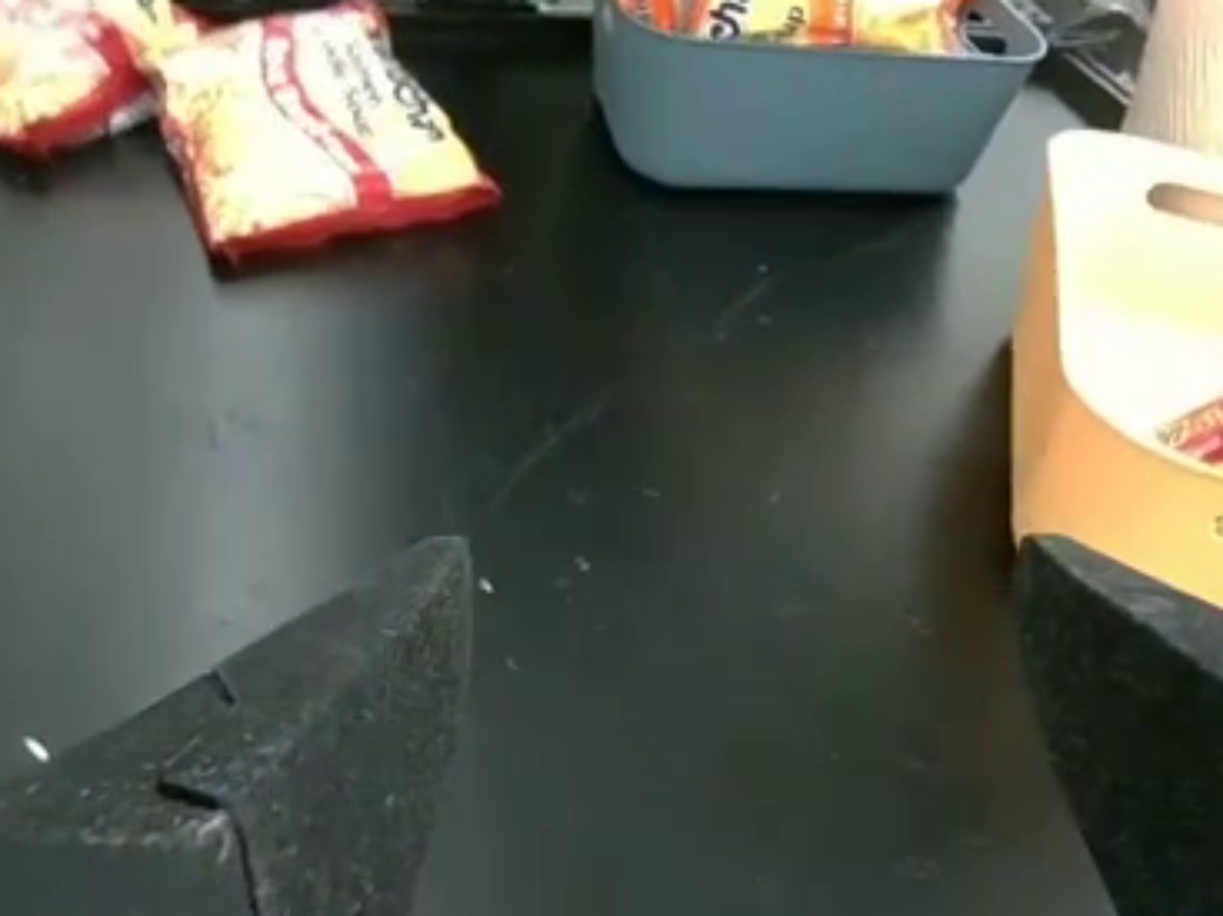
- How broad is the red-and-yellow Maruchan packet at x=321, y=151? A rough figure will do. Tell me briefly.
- Close to 10 centimeters.
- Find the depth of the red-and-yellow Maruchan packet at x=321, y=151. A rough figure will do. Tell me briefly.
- About 43 centimeters from the camera.
